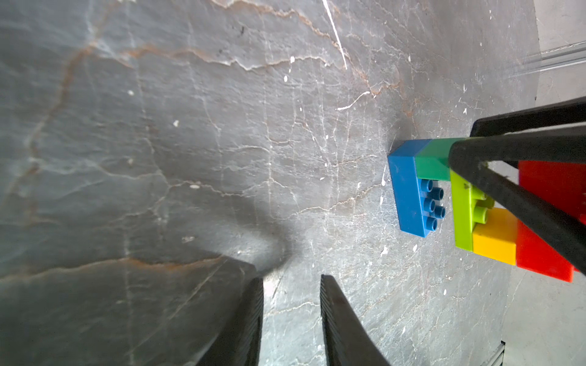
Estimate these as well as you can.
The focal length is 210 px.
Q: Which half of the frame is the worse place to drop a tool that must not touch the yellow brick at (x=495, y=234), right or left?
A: right
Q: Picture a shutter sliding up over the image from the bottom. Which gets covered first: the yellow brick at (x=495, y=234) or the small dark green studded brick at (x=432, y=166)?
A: the yellow brick
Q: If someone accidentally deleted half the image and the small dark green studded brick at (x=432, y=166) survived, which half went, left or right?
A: left
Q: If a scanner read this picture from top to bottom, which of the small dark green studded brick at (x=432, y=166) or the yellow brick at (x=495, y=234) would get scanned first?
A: the small dark green studded brick
